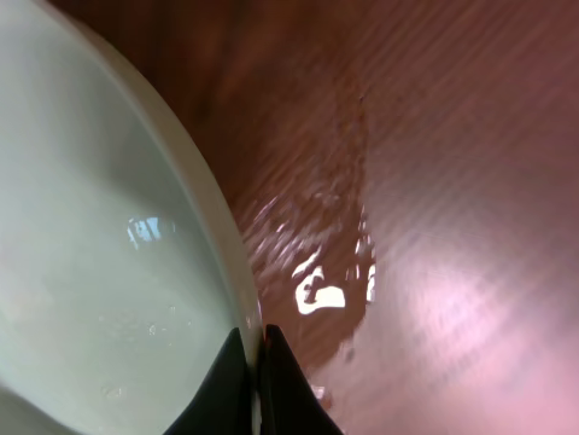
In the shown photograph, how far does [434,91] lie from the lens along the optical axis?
0.14m

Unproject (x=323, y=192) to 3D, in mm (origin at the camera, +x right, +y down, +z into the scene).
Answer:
(13, -10, 157)

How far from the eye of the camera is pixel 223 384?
0.07 m

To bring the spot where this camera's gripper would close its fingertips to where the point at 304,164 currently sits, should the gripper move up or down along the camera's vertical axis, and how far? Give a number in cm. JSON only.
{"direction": "up", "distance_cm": 5.5}

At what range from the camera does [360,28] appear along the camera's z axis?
0.442 feet

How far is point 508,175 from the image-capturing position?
0.492 ft

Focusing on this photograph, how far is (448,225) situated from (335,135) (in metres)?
0.06

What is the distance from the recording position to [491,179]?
15.1 centimetres

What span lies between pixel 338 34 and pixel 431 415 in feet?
0.58

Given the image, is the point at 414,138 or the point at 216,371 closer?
the point at 216,371

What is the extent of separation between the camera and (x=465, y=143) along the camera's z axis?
0.15 meters

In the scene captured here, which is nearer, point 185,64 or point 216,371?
point 216,371

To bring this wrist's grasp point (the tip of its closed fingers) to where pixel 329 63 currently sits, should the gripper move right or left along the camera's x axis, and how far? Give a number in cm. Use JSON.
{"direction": "right", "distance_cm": 2.4}

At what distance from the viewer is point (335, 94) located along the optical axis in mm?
143

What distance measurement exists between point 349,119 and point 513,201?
68mm

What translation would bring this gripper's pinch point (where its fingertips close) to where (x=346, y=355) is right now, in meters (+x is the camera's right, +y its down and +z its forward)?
(0.036, 0.030, 0.092)

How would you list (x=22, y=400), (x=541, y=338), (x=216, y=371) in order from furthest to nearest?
(x=541, y=338) → (x=22, y=400) → (x=216, y=371)

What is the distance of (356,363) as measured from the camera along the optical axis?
0.19 metres

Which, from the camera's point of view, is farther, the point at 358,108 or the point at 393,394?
the point at 393,394

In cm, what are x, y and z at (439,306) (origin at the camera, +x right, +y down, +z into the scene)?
(6.3, 3.7, 17.2)

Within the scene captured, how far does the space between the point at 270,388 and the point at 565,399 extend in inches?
7.02

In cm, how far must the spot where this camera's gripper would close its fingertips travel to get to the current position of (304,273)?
8.0

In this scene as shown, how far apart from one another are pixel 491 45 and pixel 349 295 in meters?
0.11

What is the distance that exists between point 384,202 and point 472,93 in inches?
1.88

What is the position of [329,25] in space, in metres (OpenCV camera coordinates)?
(0.014, -0.065, 0.135)

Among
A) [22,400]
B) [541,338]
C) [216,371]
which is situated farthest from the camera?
[541,338]

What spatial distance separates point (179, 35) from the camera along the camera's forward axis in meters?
0.14
